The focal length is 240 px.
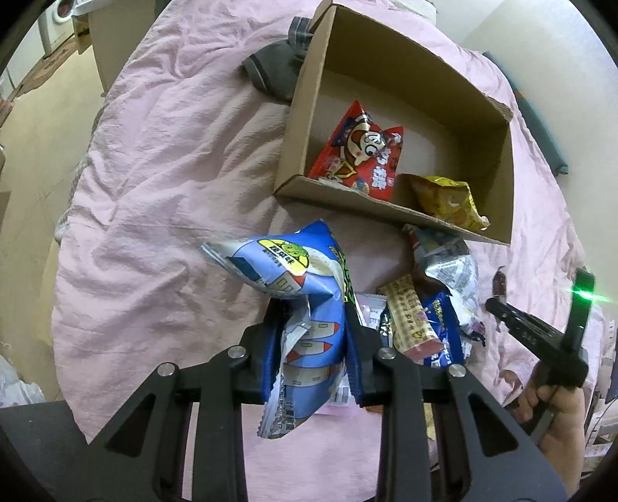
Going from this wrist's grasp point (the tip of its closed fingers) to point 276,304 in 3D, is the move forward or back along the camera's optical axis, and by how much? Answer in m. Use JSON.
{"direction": "back", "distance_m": 0.028}

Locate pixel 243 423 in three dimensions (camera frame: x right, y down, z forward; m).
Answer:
(-0.053, 0.139, 0.146)

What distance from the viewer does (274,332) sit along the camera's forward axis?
8.8 centimetres

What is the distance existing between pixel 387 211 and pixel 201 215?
15.2 cm

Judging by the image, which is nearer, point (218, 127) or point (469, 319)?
point (469, 319)

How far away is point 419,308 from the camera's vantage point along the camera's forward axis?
186mm

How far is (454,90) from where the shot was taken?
204 mm

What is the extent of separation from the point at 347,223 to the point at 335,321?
0.507 feet

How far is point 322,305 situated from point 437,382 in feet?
0.172

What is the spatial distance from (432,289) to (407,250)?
66 millimetres

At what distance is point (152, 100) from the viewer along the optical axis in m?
0.192

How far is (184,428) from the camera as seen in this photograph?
5.2 cm

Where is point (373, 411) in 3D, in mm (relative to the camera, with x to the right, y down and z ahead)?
(61, 157, 184)

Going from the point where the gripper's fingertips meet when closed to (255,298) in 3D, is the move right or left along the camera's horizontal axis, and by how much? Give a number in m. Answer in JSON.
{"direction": "left", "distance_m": 0.043}

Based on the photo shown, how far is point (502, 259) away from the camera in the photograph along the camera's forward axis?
1.093 feet

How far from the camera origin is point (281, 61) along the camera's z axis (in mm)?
233

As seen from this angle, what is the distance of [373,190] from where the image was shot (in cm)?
22.8

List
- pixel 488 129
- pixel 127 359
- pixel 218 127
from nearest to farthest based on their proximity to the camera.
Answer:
pixel 127 359
pixel 218 127
pixel 488 129

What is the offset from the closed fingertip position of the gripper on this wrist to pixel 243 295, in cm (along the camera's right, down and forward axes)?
(-5.2, 0.3, 5.0)

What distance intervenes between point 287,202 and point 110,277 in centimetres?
17.2

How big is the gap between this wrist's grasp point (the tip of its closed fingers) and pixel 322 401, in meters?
0.052

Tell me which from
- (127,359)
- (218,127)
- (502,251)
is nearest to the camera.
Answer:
(127,359)

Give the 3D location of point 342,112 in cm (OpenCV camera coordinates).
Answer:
(3.7, -15.9, 24.5)

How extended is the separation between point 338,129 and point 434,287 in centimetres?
16.9

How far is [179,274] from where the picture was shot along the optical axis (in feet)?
0.546

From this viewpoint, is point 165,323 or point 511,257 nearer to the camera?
point 165,323

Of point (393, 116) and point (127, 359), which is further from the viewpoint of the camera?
point (393, 116)
